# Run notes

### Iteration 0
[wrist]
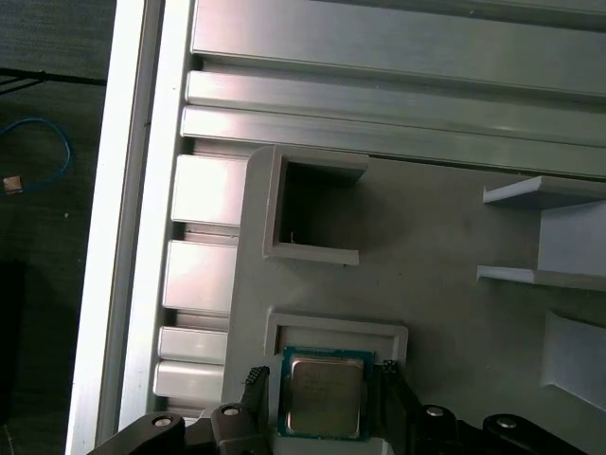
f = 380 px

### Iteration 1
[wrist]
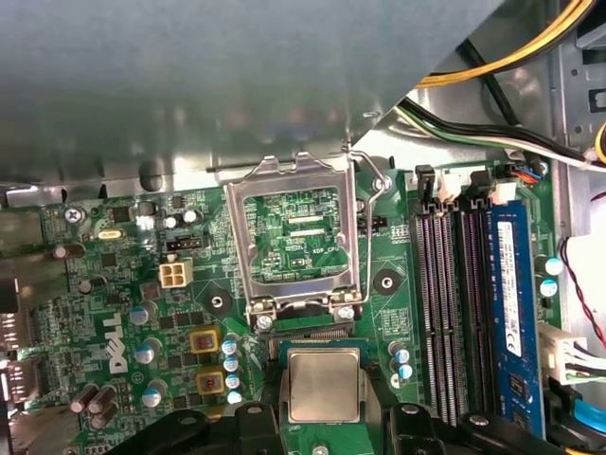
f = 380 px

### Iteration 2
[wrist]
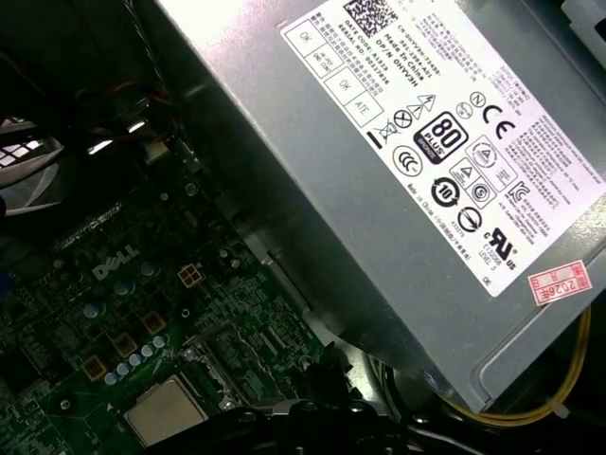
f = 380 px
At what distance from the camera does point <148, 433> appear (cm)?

Around 19.3 cm.

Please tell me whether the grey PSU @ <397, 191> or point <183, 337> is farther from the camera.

Point <183, 337>.

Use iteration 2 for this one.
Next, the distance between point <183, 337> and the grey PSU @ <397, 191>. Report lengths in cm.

Around 16.6 cm.

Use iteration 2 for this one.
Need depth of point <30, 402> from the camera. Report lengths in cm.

Around 19.3 cm.

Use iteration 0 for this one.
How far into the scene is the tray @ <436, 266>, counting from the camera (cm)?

Around 16.8 cm.

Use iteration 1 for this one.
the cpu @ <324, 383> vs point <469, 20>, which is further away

The cpu @ <324, 383>.

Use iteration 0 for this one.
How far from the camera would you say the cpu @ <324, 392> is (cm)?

Around 15.2 cm.

